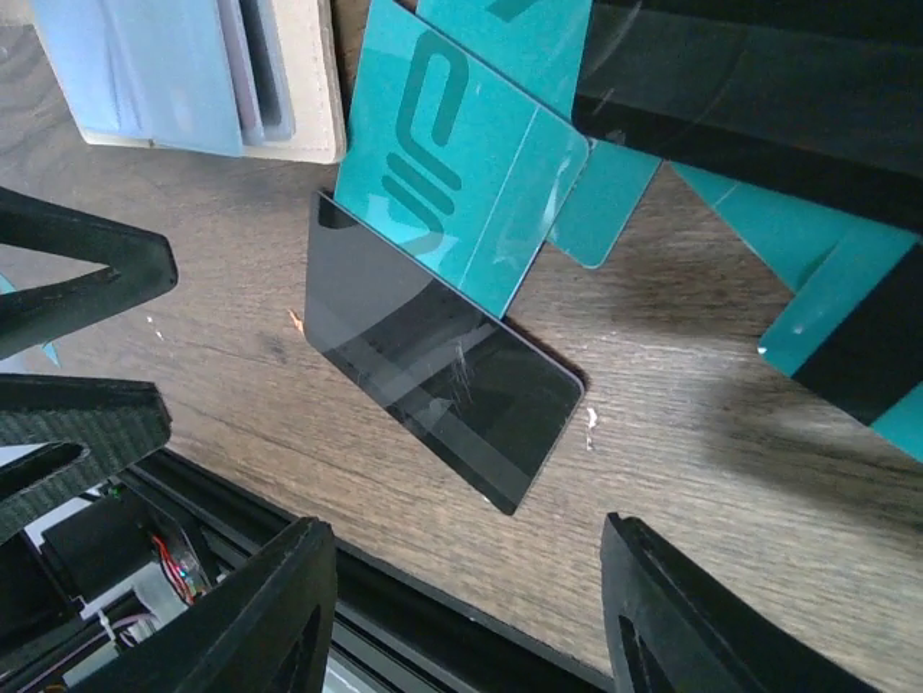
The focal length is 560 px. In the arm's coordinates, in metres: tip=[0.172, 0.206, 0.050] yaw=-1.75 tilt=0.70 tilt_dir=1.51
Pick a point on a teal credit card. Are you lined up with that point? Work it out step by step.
Teal credit card: pixel (463, 169)
Spot straight below the gripper: (586, 436)
Offset right in the picture ≈ -0.032 m
Offset up in the picture ≈ 0.052 m
Picture right, in the arm's axes = (cos(yaw), sin(yaw)) = (cos(-1.75), sin(-1.75)) = (-0.178, -0.984)
Picture up, in the arm's axes = (-sin(yaw), cos(yaw)) = (0.984, -0.178)
Move = offset right × picture right + offset up × picture up = -0.032 × (-0.178, -0.984) + 0.052 × (0.984, -0.178) = (0.057, 0.022) m
Goal = tip + move = (0.172, 0.206) + (0.057, 0.022) = (0.229, 0.228) m
Length of the move = √(0.057² + 0.022²) = 0.061 m
Lined up (within 0.02 m)? 0.061 ≥ 0.02, so no
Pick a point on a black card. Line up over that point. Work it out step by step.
Black card: pixel (479, 396)
Spot straight below the gripper: (586, 436)
Offset right in the picture ≈ -0.028 m
Offset up in the picture ≈ -0.001 m
Picture right, in the arm's axes = (cos(yaw), sin(yaw)) = (cos(-1.75), sin(-1.75)) = (-0.178, -0.984)
Picture up, in the arm's axes = (-sin(yaw), cos(yaw)) = (0.984, -0.178)
Move = offset right × picture right + offset up × picture up = -0.028 × (-0.178, -0.984) + (-0.001) × (0.984, -0.178) = (0.004, 0.028) m
Goal = tip + move = (0.172, 0.206) + (0.004, 0.028) = (0.176, 0.234) m
Length of the move = √(0.004² + 0.028²) = 0.028 m
Lined up already (within 0.02 m)? 0.028 ≥ 0.02, so no
